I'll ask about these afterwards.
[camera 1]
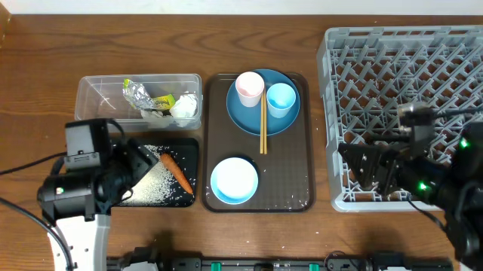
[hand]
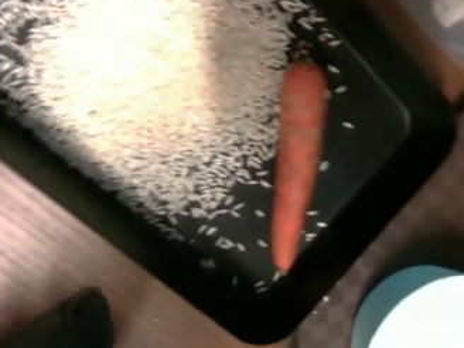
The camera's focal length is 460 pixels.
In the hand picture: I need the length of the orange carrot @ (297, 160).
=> approximately 12.7 cm
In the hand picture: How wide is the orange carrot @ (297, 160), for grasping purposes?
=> approximately 2.4 cm
